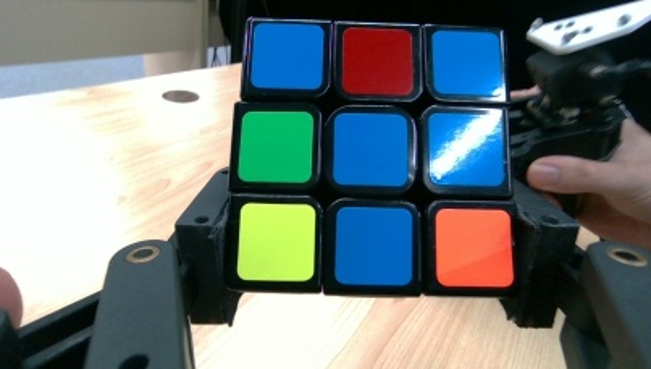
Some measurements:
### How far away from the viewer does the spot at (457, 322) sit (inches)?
about 9.6 in

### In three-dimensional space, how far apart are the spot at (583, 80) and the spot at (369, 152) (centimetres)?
about 20.7 cm

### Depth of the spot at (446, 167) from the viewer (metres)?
about 0.079 m

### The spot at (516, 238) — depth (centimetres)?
about 7.9 cm

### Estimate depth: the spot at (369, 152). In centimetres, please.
about 7.9 cm

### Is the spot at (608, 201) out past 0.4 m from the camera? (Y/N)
N

